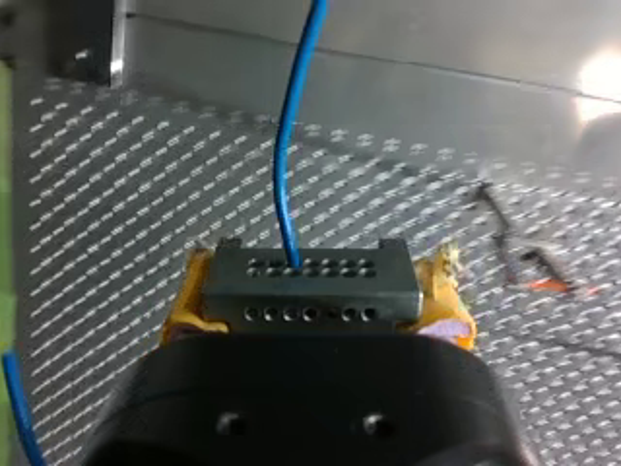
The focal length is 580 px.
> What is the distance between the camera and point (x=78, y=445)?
The depth is 55.6 cm.
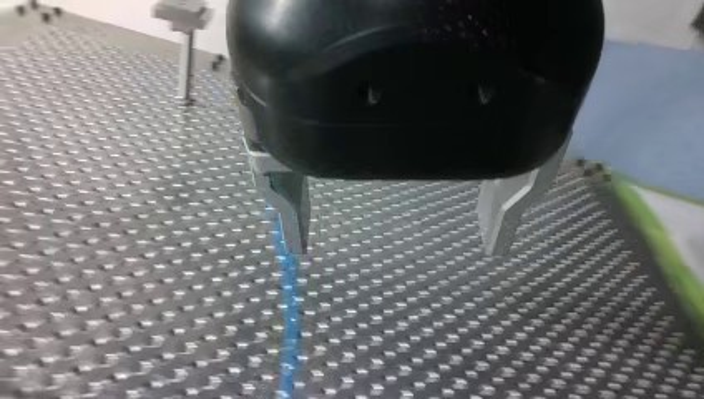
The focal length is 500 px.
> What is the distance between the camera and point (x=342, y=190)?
The depth is 51.2 cm.
